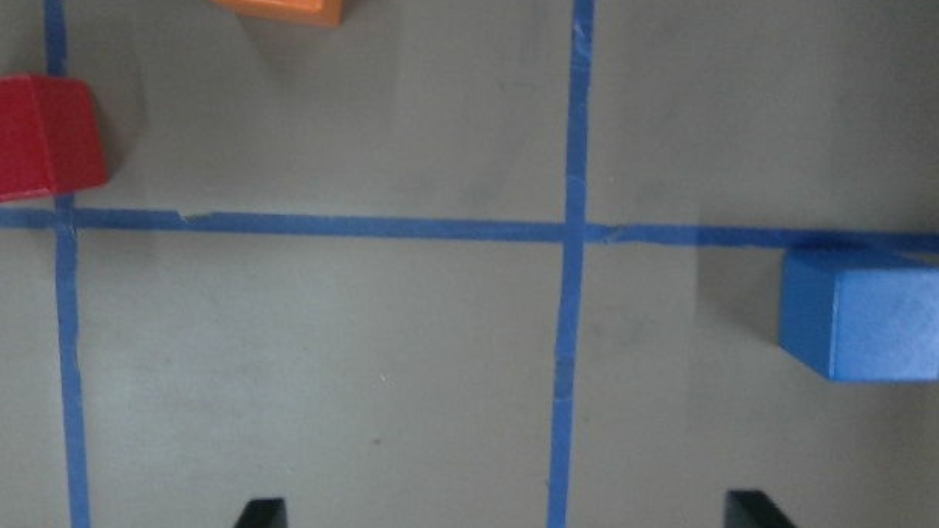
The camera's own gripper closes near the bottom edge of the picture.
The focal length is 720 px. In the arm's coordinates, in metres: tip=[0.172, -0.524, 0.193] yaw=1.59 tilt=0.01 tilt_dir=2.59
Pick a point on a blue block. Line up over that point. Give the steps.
Blue block: at (857, 306)
Spot straight below the gripper: (471, 327)
Offset right in the image ≈ 0.162 m
Offset up in the image ≈ 0.016 m
Image right, in the arm's axes = (cos(yaw), sin(yaw)) = (cos(1.59), sin(1.59)) = (-0.019, 1.000)
Image up, in the arm's axes = (-sin(yaw), cos(yaw)) = (-1.000, -0.019)
Move = offset right × image right + offset up × image up = 0.162 × (-0.019, 1.000) + 0.016 × (-1.000, -0.019) = (-0.019, 0.162) m
Goal = tip + move = (0.172, -0.524) + (-0.019, 0.162) = (0.153, -0.362) m
Length of the move = √((-0.019)² + 0.162²) = 0.163 m
Already lined up (within 0.02 m)? 0.163 ≥ 0.02, so no
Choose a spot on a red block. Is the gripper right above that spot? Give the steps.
Red block: at (23, 132)
Spot straight below the gripper: (471, 327)
Offset right in the image ≈ -0.180 m
Offset up in the image ≈ 0.097 m
Image right, in the arm's axes = (cos(yaw), sin(yaw)) = (cos(1.59), sin(1.59)) = (-0.019, 1.000)
Image up, in the arm's axes = (-sin(yaw), cos(yaw)) = (-1.000, -0.019)
Move = offset right × image right + offset up × image up = -0.180 × (-0.019, 1.000) + 0.097 × (-1.000, -0.019) = (-0.094, -0.182) m
Goal = tip + move = (0.172, -0.524) + (-0.094, -0.182) = (0.078, -0.706) m
Length of the move = √((-0.094)² + (-0.182)²) = 0.205 m
Lined up (within 0.02 m)? 0.205 ≥ 0.02, so no
